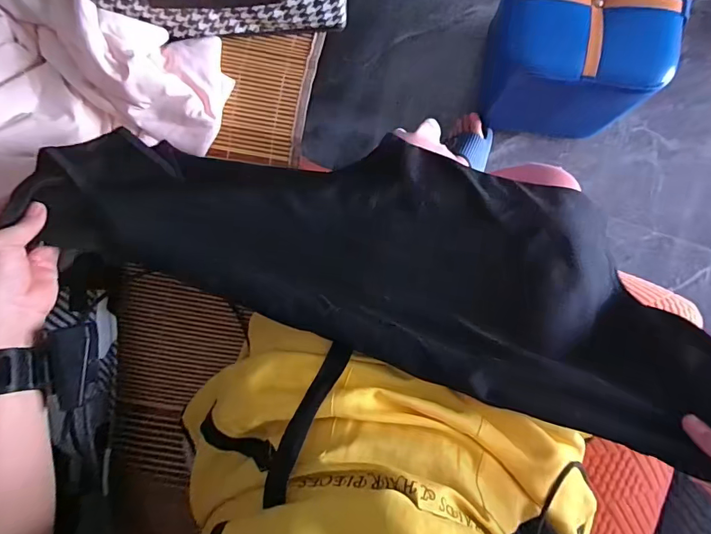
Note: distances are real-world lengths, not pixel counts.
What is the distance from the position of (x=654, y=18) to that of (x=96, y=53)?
820 millimetres

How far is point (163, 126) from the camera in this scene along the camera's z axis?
1.715ft

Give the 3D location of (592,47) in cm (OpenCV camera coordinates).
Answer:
(37.0, -34.2, 62.3)

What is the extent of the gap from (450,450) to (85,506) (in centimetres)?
41.0

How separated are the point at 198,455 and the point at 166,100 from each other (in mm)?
411

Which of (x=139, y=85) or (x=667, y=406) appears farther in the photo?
(x=139, y=85)

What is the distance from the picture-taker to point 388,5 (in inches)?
38.16

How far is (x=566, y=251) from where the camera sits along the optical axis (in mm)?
457

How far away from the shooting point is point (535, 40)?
664 millimetres

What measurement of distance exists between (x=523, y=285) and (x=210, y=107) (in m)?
0.431

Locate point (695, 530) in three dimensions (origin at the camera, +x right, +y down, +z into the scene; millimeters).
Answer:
(411, 314, 516)

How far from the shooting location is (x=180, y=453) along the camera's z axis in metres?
0.556

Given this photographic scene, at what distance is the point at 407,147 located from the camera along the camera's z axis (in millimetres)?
456

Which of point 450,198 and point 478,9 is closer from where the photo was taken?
point 450,198

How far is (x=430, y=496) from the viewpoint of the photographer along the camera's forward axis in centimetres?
35.7

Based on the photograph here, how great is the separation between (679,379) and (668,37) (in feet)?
1.848

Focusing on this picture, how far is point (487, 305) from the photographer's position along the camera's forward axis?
441mm

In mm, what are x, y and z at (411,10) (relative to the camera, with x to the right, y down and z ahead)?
(136, -619, 972)

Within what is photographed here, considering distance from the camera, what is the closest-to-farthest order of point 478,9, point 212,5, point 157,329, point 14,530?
point 14,530
point 212,5
point 157,329
point 478,9

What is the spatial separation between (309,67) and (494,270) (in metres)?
0.361

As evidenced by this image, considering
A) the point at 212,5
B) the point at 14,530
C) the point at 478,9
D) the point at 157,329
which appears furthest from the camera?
the point at 478,9

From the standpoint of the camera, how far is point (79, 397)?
1.234 ft

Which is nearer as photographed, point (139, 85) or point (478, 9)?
point (139, 85)
